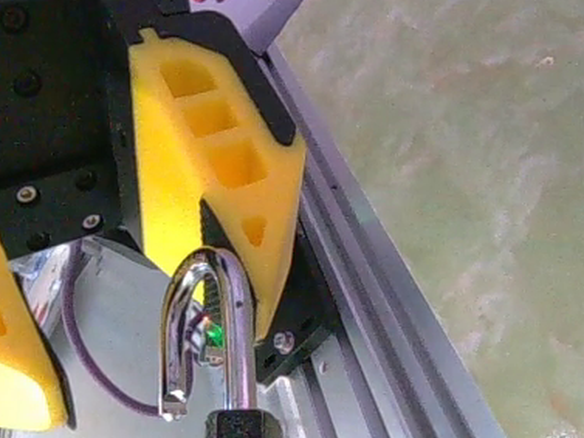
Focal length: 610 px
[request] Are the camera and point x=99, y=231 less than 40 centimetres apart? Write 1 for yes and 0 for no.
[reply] 1
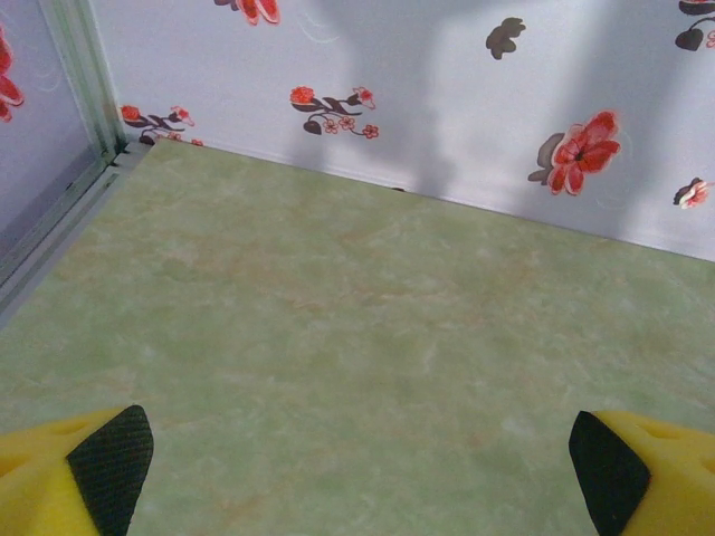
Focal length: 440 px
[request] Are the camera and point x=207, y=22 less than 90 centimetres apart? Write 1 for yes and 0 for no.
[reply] 1
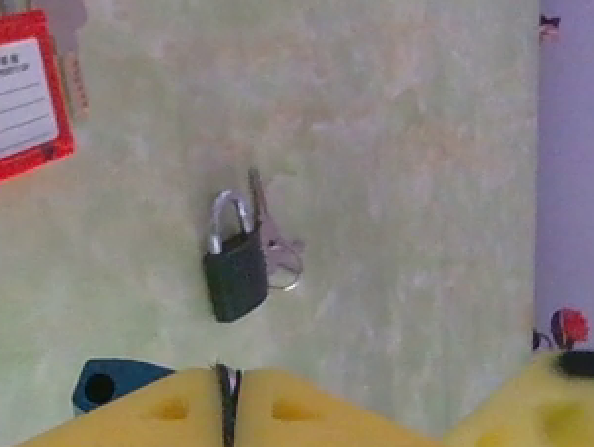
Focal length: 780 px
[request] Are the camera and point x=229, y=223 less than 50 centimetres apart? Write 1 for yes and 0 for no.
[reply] 1
